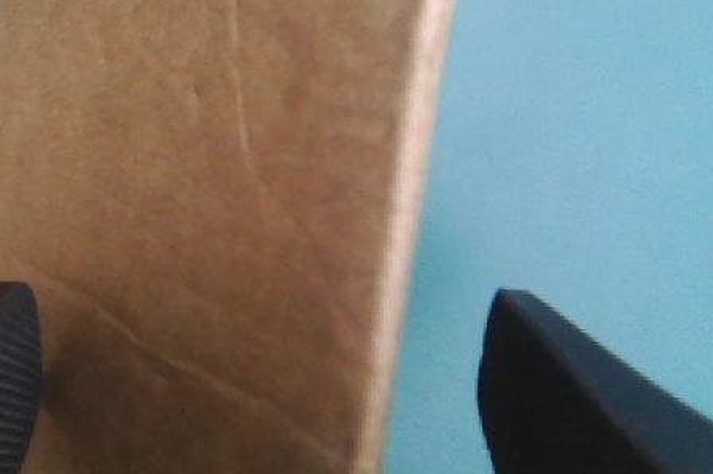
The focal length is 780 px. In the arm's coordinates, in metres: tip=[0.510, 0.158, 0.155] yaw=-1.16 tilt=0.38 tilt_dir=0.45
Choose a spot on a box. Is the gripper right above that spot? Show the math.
Box: at (223, 29)
Going straight down, the gripper lands at: (261, 341)
Offset right in the picture ≈ -0.006 m
Offset up in the picture ≈ 0.046 m
Picture right, in the arm's axes = (cos(yaw), sin(yaw)) = (cos(-1.16), sin(-1.16)) = (0.399, -0.917)
Picture up, in the arm's axes = (-sin(yaw), cos(yaw)) = (0.917, 0.399)
Move = offset right * picture right + offset up * picture up = -0.006 * (0.399, -0.917) + 0.046 * (0.917, 0.399) = (0.040, 0.024) m
Goal = tip + move = (0.510, 0.158) + (0.040, 0.024) = (0.550, 0.182) m
Distance to move = sqrt(0.040^2 + 0.024^2) = 0.047 m
Lined up (within 0.02 m)? 0.047 >= 0.02, so no
